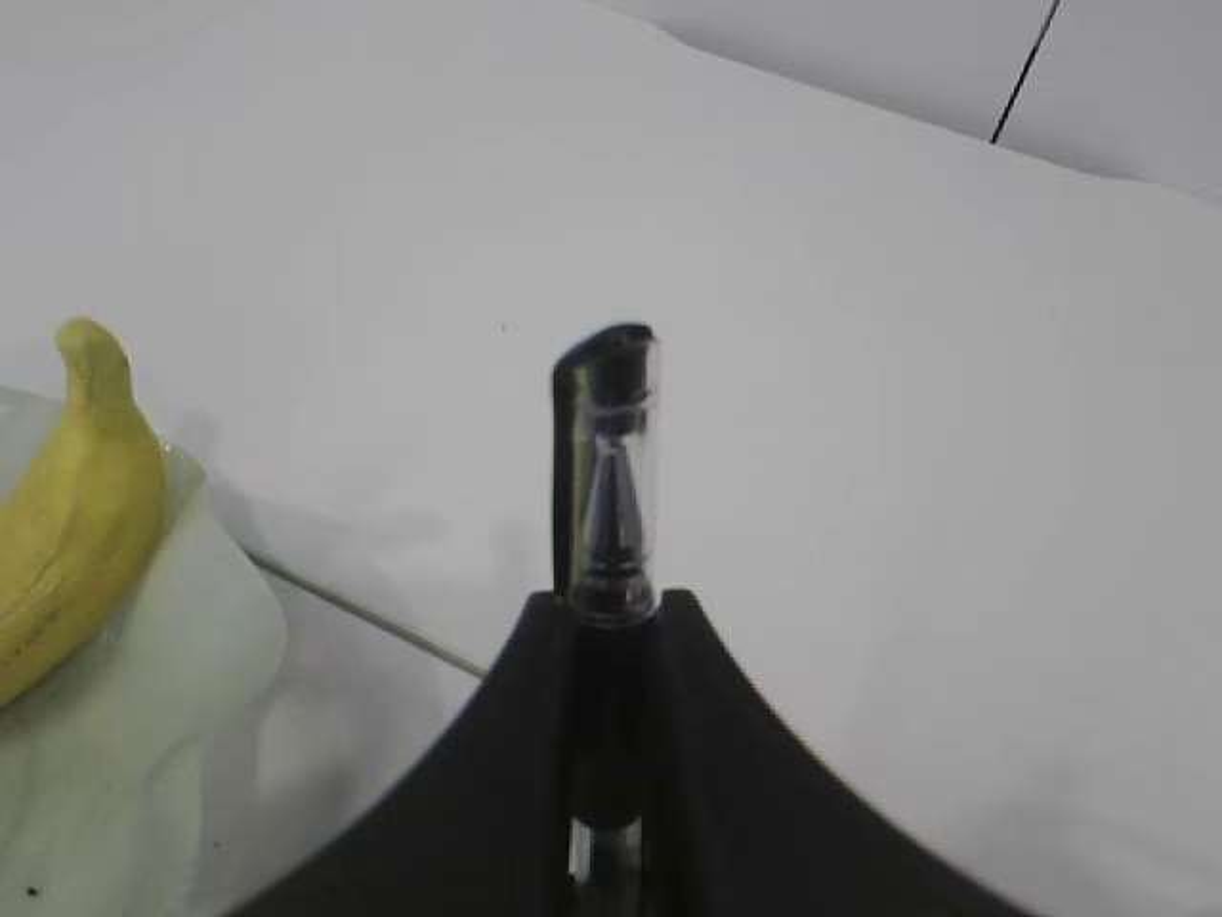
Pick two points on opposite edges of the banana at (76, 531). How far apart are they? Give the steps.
Physical span ~ 9.3 cm
Edge pixels: (26, 688), (129, 370)
Span in pixels = sqrt((129 - 26)**2 + (688 - 370)**2) = 334 px
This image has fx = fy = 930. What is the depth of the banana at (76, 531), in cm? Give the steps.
Depth = focal length * physical span / span in pixels = 930 * 9.3 / 334 = 25.9 cm
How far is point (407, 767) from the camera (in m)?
0.276
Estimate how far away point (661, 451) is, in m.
0.392
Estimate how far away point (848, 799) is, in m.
0.074
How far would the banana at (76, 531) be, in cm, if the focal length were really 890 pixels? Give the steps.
Depth = focal length * physical span / span in pixels = 890 * 9.3 / 334 = 24.8 cm
